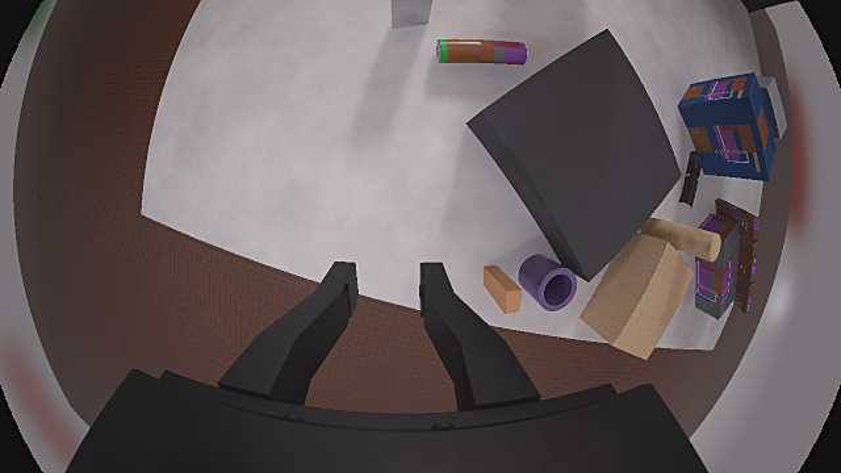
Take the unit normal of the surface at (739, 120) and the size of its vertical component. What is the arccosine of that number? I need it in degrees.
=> 90
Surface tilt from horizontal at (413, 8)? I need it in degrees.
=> 90
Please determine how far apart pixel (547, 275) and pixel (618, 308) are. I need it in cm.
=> 8.8
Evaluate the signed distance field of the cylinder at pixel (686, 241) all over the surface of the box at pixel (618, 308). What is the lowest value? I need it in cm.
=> 0.5
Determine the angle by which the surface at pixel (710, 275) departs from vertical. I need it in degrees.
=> 0
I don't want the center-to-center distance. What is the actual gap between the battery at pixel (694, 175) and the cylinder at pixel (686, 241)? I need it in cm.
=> 5.1
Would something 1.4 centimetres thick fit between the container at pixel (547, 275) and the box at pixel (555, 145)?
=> no
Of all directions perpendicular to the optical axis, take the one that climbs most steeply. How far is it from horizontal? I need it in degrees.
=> 13
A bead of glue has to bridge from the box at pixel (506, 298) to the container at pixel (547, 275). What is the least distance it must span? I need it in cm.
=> 1.9
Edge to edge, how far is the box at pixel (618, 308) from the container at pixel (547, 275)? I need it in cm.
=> 5.5
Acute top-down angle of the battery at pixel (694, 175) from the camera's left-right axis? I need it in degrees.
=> 68
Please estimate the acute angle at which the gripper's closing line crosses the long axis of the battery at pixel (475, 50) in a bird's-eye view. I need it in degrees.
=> 6
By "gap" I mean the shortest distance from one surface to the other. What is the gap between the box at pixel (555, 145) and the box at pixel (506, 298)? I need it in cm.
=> 4.6
